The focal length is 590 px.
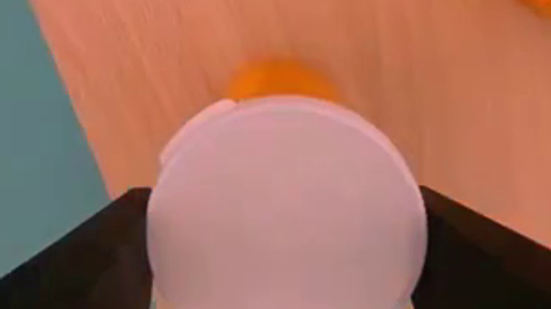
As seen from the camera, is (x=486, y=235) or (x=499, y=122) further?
(x=499, y=122)

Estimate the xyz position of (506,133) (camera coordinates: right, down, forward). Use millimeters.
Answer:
(63, -6, 169)

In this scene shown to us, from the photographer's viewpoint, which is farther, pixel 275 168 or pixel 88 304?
pixel 275 168

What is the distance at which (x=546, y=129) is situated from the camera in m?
0.170

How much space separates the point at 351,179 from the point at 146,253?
0.113 feet

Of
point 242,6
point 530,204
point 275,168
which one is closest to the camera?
point 275,168

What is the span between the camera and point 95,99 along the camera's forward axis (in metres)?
0.157

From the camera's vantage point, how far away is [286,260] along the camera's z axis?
0.308 ft

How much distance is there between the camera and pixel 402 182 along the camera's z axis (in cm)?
9.2

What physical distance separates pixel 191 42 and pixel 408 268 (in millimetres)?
86

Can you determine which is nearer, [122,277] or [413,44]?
[122,277]

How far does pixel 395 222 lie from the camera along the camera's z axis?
9.4 centimetres

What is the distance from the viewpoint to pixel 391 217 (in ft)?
0.307

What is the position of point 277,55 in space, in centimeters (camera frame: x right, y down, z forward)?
(0.0, -2.7, 15.7)

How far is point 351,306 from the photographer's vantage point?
0.097 m

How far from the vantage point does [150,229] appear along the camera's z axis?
92 millimetres

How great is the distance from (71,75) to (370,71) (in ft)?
0.265

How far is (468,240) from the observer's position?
0.085m

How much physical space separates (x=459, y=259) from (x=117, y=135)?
0.342 feet

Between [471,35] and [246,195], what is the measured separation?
9.6cm

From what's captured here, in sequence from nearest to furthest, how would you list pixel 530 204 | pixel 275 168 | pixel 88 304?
pixel 88 304, pixel 275 168, pixel 530 204

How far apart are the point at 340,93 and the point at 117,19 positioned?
2.50 inches

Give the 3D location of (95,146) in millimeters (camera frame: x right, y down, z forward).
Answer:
(-51, -2, 162)
